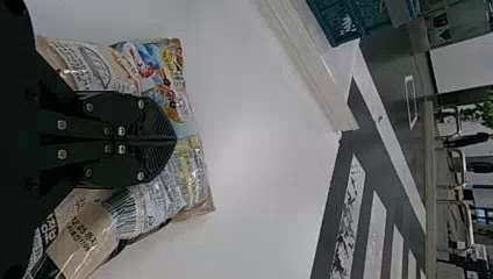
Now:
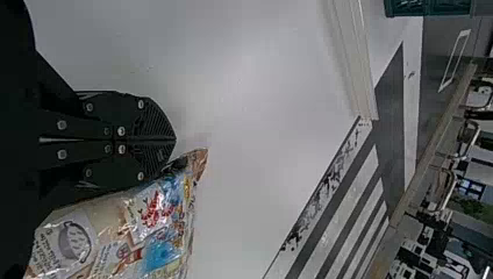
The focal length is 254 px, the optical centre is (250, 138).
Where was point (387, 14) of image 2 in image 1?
[332, 43]
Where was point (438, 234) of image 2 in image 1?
[484, 276]
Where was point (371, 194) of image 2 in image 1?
[393, 246]
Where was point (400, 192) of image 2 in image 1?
[421, 237]
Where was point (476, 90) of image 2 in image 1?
[441, 121]
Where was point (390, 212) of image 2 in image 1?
[421, 262]
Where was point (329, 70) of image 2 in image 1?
[299, 86]
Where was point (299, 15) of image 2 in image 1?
[259, 40]
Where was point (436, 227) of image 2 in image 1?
[478, 269]
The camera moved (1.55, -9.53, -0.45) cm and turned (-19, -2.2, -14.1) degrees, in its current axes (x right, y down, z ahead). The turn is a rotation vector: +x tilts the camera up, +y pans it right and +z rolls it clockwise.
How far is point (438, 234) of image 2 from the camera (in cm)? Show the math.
Match in image 1: (484, 276)
Lens distortion: small
Without the rotation = (484, 276) rotated by (19, 2.2, 14.1) degrees = (441, 230)
Parallax in y = 230 − 234 = -4 px, too small to triangulate
Depth ≈ 757.9 cm
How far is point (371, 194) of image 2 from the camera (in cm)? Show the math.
Match in image 1: (393, 246)
Lens distortion: small
Without the rotation = (393, 246) rotated by (19, 2.2, 14.1) degrees = (373, 187)
Parallax in y = 187 − 194 = -7 px, too small to triangulate
Depth ≈ 367.7 cm
